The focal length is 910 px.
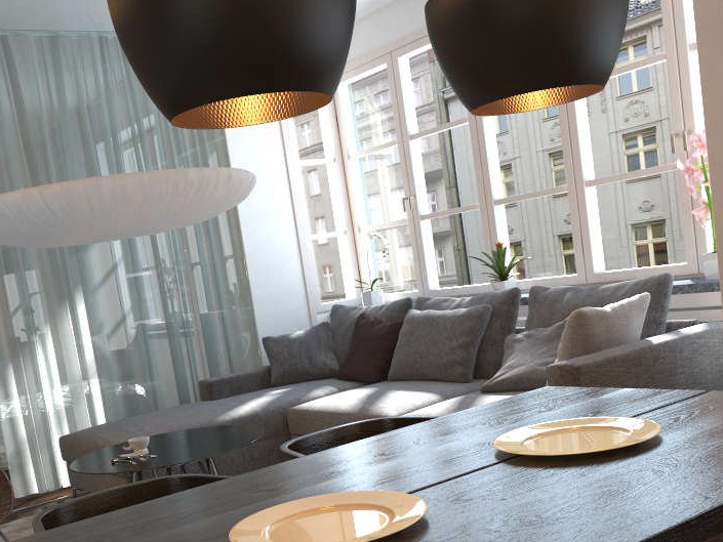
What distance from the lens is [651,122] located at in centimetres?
6187

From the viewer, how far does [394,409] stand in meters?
4.34

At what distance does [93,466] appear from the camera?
3.64m

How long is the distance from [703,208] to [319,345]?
97.1 inches

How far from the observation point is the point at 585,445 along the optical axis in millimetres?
1929

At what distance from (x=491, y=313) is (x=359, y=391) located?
829 mm

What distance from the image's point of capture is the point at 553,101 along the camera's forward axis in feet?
6.92

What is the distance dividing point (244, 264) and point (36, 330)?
59.3 inches

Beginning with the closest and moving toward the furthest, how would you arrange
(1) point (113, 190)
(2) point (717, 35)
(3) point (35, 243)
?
(2) point (717, 35) → (1) point (113, 190) → (3) point (35, 243)

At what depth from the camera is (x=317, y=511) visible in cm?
168

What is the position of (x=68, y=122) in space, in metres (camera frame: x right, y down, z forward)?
(-1.79, -0.90, 5.59)

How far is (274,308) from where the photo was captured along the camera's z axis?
250 inches

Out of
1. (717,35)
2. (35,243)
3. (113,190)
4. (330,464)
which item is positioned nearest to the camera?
(330,464)

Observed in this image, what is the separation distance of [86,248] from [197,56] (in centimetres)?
442

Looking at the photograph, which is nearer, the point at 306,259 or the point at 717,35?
the point at 717,35

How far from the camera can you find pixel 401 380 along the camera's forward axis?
16.9ft

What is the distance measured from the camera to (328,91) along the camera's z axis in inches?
59.8

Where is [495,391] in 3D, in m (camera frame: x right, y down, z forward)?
(0.63, 0.57, 4.26)

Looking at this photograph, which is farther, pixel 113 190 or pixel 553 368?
pixel 113 190

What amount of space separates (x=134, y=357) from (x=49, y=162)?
1287 millimetres

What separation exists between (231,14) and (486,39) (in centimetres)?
63

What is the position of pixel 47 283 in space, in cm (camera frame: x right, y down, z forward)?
(-189, 7, 541)

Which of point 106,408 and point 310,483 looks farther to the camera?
point 106,408
